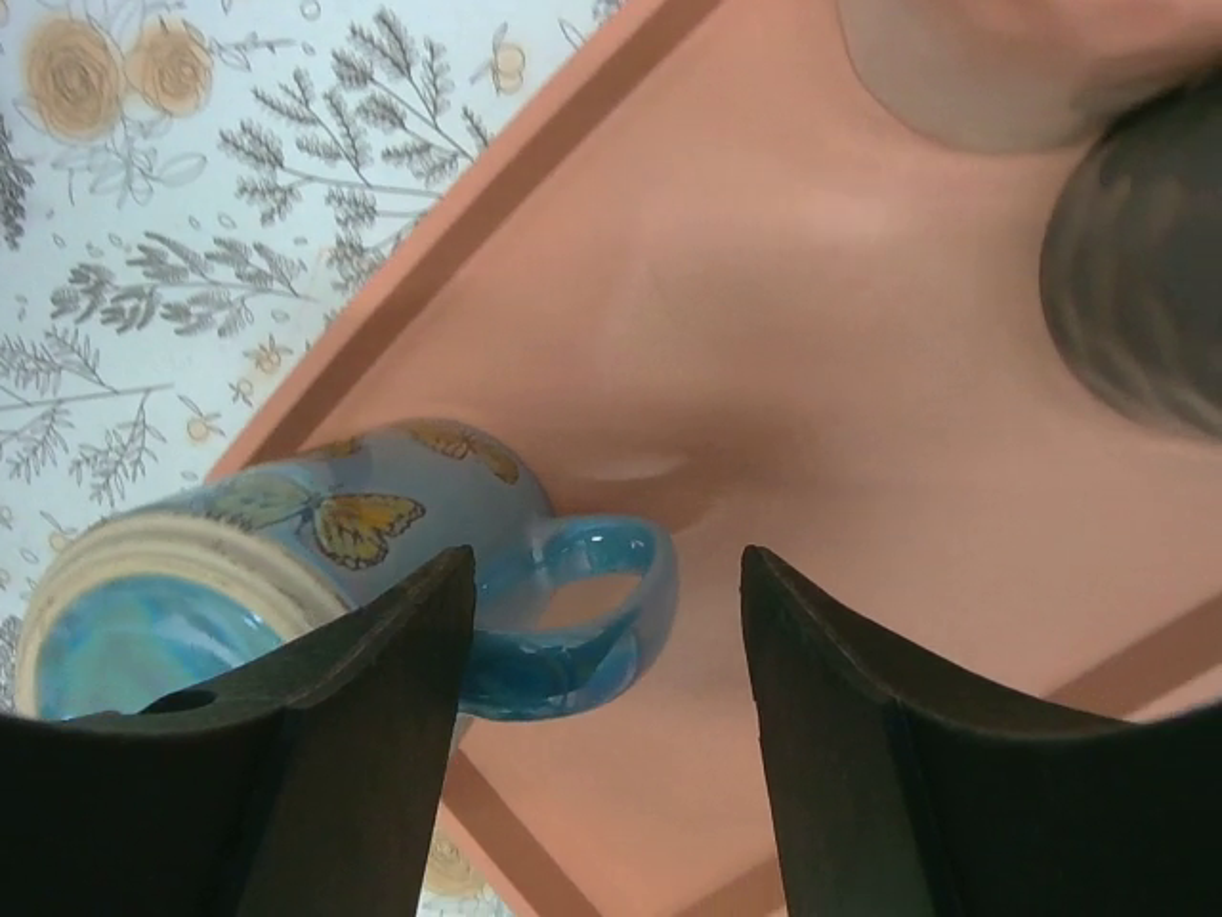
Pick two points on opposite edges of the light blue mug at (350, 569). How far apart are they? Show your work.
Actual span ≈ 12.6 cm
Opposite edges: (51, 568), (675, 571)
Span in pixels = √((675 - 51)² + (571 - 568)²) = 624 px
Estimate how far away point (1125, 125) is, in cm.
16.8
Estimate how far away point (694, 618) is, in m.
0.24
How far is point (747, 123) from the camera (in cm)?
20.3
